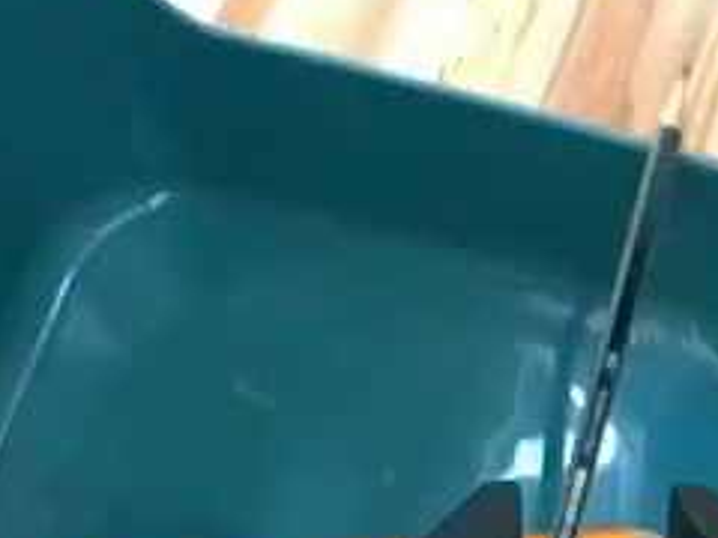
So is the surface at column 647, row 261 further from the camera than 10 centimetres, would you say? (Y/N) Y
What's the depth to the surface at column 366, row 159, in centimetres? 32 centimetres from the camera.
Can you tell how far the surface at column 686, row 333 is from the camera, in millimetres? Around 310 millimetres.
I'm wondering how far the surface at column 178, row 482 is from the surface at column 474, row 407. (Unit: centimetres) approx 9 centimetres
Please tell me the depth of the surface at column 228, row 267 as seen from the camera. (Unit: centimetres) Looks like 33 centimetres.
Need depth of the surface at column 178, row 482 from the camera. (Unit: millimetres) Looks like 301 millimetres.
